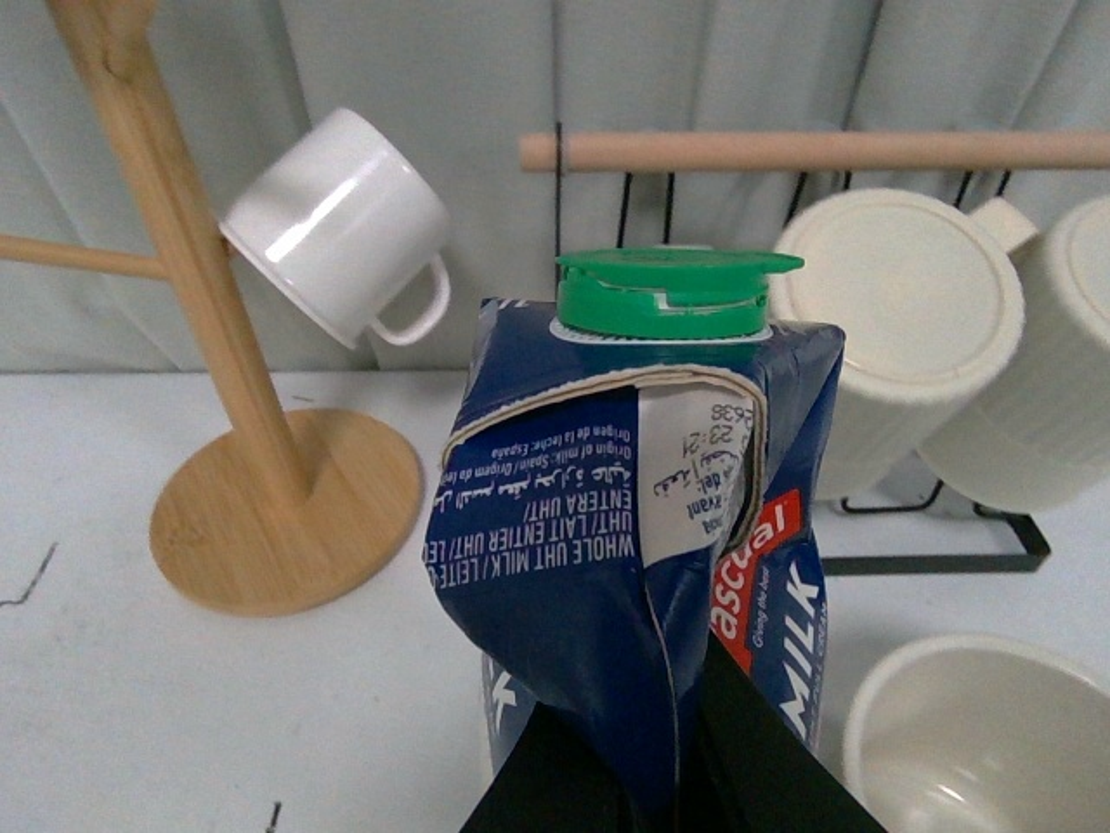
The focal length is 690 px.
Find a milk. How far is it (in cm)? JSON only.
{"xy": [642, 523], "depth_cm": 6.6}
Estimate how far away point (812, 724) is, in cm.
10.6
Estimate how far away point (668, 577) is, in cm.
6.5
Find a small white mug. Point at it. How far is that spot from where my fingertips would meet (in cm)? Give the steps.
Where the fingertips would meet: pixel (616, 572), depth ≈ 10.2 cm
Small white mug: pixel (339, 228), depth ≈ 25.0 cm
Forward = object depth - fingertip depth = 25.0 - 10.2 = 14.8 cm
Right of the fingertips ≈ -8.7 cm
Down from the fingertips ≈ -9.3 cm
Distance = √(forward² + right² + down²) = √(14.8² + (-8.7)² + (-9.3)²) = 19.5 cm
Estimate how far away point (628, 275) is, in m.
0.079
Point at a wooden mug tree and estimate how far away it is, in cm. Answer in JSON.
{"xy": [228, 347], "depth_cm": 26.8}
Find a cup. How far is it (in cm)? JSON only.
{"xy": [980, 748], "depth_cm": 22.7}
